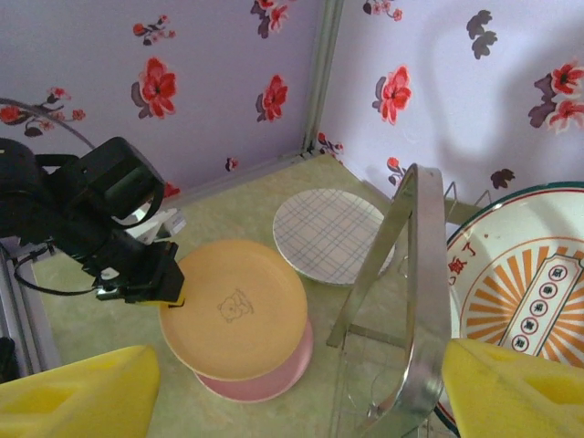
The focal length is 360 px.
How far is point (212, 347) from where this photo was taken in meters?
0.46

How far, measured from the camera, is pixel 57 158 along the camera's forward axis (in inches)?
13.63

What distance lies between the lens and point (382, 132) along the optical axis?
0.78 meters

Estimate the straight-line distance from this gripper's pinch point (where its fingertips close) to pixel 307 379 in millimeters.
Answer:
508

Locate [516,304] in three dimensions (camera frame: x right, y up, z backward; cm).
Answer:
(15.2, -5.8, -24.0)

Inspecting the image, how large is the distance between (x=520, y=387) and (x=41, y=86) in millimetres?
695

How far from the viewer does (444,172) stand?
689 mm

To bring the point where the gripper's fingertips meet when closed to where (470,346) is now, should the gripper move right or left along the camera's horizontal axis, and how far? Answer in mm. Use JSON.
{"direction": "right", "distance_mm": 40}

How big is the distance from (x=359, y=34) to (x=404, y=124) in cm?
20.8

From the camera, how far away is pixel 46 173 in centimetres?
32.2

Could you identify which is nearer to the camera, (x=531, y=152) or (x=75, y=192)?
(x=75, y=192)

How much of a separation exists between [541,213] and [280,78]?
0.67 metres

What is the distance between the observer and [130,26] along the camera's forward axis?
56.7cm

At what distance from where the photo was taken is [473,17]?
54.5 cm

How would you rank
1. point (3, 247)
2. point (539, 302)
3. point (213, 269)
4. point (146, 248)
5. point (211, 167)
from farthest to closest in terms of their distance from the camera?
point (211, 167) → point (3, 247) → point (213, 269) → point (146, 248) → point (539, 302)

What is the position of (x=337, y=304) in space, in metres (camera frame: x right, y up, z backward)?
(0.078, -0.155, -0.649)

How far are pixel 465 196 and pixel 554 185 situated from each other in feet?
1.49

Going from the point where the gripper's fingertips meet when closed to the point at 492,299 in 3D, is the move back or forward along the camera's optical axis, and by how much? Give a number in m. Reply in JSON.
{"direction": "forward", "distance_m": 0.166}

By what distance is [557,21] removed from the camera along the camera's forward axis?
0.47 m

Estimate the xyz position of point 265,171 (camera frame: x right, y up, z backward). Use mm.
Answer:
(-75, 124, -912)

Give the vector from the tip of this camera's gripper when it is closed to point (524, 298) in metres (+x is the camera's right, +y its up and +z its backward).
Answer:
(0.153, -0.017, -0.144)

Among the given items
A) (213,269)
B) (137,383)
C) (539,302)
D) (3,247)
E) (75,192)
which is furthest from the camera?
(3,247)

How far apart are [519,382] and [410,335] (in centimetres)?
13.5

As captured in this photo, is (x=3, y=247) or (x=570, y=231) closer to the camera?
(x=570, y=231)

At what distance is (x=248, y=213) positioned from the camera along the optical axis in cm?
77.6

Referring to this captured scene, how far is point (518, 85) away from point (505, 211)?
1.198 ft

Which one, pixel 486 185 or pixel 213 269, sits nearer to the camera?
pixel 213 269
